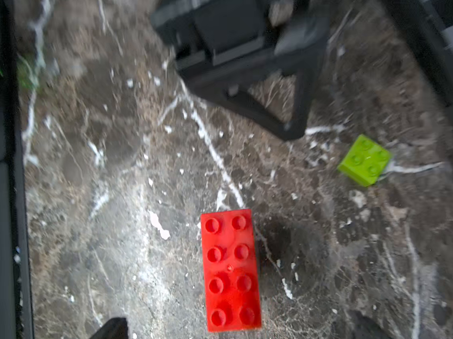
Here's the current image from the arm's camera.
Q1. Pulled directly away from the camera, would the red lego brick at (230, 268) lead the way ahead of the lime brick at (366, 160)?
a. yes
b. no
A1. b

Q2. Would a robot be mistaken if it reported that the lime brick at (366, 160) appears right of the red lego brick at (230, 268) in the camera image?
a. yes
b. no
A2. b

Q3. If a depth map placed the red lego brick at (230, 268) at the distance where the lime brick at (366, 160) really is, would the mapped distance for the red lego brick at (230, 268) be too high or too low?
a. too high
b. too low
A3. a

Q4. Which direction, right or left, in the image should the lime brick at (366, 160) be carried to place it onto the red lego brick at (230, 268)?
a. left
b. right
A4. a

